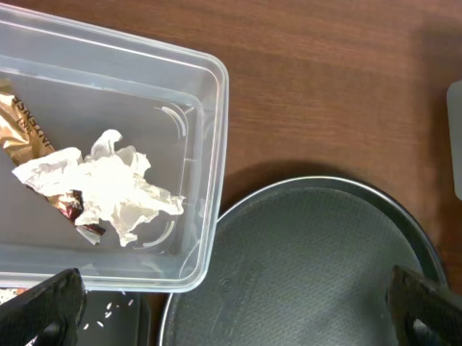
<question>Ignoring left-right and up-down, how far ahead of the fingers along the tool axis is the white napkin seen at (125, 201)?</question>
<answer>16.9 cm</answer>
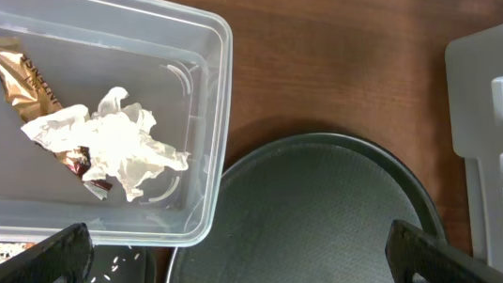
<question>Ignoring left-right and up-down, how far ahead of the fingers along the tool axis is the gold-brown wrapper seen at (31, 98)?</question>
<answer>19.4 cm</answer>
